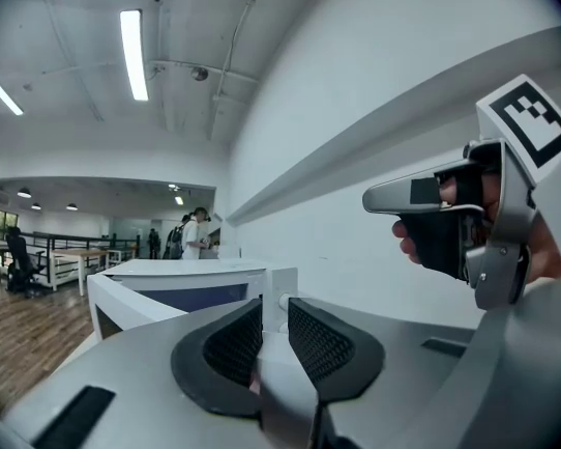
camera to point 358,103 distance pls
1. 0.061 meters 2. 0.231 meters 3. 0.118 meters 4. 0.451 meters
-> 4
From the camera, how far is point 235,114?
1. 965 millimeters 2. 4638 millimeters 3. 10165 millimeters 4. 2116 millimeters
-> 4
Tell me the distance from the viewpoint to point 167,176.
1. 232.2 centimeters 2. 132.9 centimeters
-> 1
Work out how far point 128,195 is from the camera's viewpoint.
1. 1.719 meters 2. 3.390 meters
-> 2
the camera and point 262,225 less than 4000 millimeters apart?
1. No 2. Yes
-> 2
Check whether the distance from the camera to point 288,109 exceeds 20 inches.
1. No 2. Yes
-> 2
